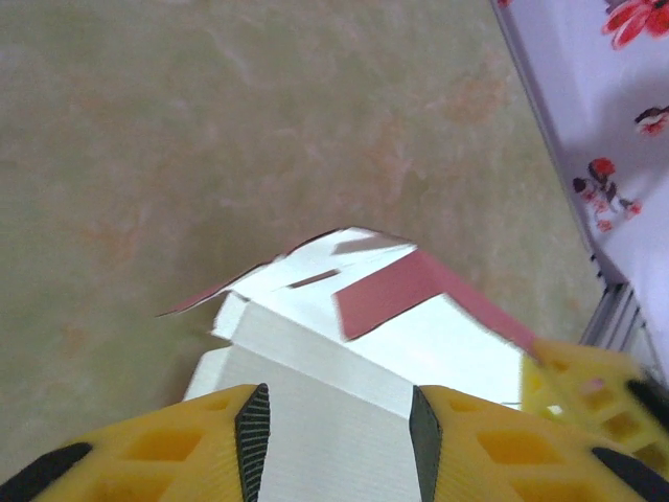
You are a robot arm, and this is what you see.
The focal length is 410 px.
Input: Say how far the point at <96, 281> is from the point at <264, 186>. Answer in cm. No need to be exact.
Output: 11cm
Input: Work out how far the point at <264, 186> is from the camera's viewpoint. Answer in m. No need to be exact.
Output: 0.27m
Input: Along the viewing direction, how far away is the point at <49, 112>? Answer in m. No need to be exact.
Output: 0.20m
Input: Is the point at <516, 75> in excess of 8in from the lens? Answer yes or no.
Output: Yes
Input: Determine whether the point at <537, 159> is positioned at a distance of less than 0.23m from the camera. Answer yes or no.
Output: No
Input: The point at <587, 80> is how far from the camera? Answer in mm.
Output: 567mm
